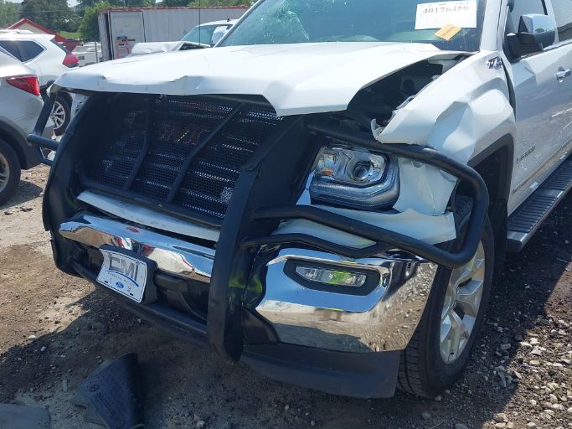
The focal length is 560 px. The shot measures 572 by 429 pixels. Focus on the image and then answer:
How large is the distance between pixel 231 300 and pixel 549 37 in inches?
88.4

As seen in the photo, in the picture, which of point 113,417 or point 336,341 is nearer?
point 336,341

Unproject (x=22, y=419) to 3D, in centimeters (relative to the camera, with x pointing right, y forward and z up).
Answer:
(-122, 255, -95)

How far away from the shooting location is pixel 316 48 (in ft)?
9.54

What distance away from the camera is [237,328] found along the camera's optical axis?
2127 mm

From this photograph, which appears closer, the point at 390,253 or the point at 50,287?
the point at 390,253

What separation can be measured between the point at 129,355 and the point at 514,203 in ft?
7.69

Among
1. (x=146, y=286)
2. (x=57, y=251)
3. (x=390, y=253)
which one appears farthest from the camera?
(x=57, y=251)

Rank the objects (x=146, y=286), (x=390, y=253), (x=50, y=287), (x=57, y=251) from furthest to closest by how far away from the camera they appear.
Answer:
1. (x=50, y=287)
2. (x=57, y=251)
3. (x=146, y=286)
4. (x=390, y=253)

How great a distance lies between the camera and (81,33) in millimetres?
66825

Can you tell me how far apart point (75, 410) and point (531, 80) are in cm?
293

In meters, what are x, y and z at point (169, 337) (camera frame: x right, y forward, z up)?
(-0.66, 3.15, -0.69)

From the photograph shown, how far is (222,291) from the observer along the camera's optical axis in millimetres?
2023

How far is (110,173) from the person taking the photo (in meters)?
2.82

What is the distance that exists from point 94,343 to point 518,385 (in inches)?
87.8

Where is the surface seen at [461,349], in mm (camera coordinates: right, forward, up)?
(816, 2656, -629)

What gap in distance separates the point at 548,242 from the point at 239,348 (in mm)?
3035

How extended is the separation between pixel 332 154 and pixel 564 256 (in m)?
2.63

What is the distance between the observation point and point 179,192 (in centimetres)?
245

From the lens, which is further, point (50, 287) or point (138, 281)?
point (50, 287)

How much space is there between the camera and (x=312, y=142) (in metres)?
2.22

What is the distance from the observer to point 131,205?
255 centimetres

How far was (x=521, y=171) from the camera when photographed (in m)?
3.23
